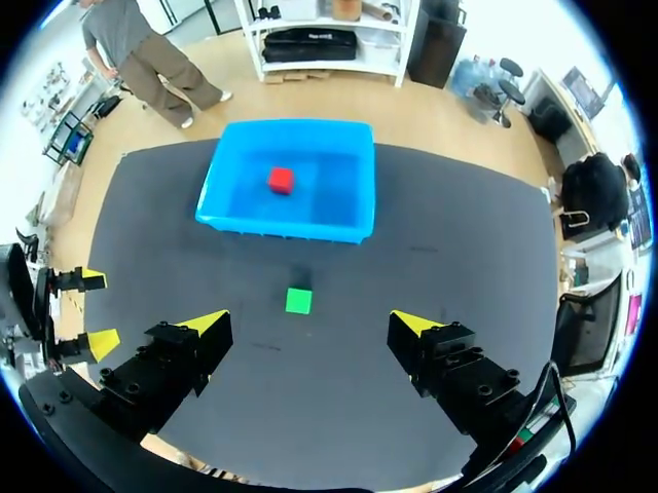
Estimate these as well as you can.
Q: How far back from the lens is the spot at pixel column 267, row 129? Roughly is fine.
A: 12 inches
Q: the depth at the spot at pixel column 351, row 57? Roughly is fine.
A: 46 inches
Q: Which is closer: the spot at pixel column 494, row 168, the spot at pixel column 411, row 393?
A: the spot at pixel column 411, row 393
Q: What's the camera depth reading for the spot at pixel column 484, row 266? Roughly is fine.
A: 11 inches
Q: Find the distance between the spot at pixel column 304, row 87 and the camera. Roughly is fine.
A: 53 inches
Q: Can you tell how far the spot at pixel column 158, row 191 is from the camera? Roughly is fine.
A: 14 inches
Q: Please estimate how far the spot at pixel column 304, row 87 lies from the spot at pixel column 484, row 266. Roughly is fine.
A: 64 inches
